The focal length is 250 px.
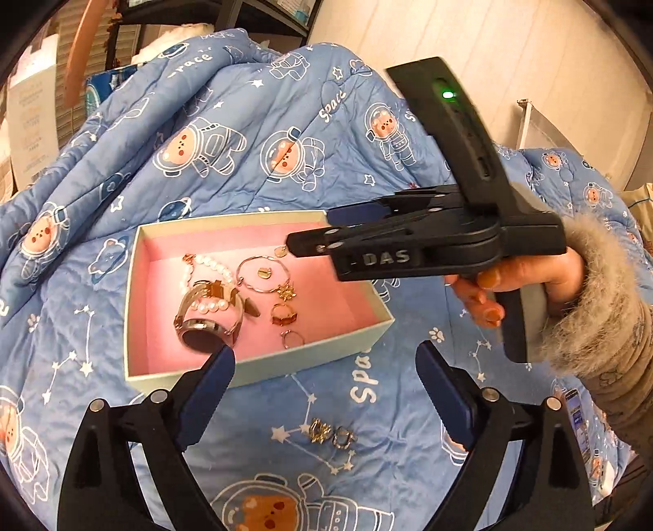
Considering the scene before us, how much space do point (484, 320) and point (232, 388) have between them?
0.624ft

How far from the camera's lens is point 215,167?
0.268m

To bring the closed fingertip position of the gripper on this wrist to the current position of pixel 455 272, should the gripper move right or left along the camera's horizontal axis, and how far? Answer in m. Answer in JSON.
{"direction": "right", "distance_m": 0.057}

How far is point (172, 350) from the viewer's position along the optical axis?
0.170 metres

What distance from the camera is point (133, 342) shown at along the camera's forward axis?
0.429ft

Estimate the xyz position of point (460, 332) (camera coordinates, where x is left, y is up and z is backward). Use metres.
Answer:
(-0.171, -0.072, -0.279)

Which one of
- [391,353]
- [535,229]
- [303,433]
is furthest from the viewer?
[391,353]

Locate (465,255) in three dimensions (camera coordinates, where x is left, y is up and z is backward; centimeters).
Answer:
(-6.0, 0.8, -9.5)

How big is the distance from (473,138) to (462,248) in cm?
5.0

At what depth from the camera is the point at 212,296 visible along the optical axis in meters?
0.208

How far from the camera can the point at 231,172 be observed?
0.283m

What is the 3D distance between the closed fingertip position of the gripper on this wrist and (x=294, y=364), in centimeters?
5.7

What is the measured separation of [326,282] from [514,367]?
0.946 feet

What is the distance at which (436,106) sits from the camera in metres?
0.083

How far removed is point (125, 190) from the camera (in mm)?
212

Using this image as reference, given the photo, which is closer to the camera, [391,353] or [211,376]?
[211,376]

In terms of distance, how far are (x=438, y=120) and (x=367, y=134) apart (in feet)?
1.114

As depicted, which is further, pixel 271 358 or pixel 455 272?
pixel 271 358

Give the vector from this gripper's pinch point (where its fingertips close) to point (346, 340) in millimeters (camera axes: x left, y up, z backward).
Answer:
(-16, -13, -49)

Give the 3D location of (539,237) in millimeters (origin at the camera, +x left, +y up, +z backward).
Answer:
(-99, 17, -84)

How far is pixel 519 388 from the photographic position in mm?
235

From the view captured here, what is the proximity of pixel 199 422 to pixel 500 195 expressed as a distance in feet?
0.507

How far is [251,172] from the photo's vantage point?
301 millimetres

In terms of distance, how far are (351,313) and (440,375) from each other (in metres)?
0.165

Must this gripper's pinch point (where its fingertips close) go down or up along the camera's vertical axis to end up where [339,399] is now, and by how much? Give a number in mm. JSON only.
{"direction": "down", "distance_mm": 67}

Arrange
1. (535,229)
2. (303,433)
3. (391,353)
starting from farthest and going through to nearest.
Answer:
1. (391,353)
2. (303,433)
3. (535,229)
